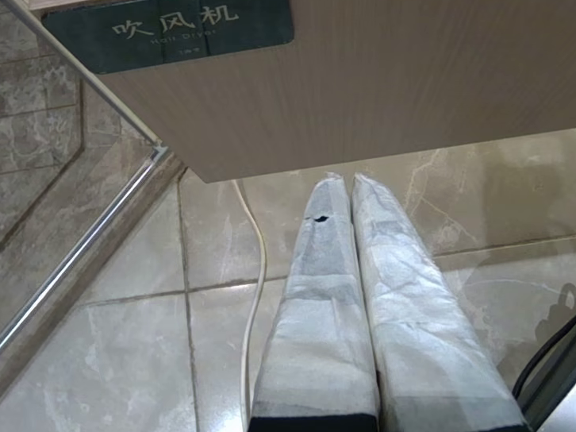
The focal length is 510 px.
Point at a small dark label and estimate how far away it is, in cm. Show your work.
Pixel: (212, 21)
Endpoints: (65, 45), (289, 8)
Apparent span = √((289 - 65)² + (45 - 8)²) = 227 px
Real span ≈ 9.9 cm
Depth = focal length · real span / apparent span = 510 · 9.9 / 227 = 22.2 cm
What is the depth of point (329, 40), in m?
0.254
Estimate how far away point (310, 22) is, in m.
0.237
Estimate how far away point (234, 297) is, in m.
0.604
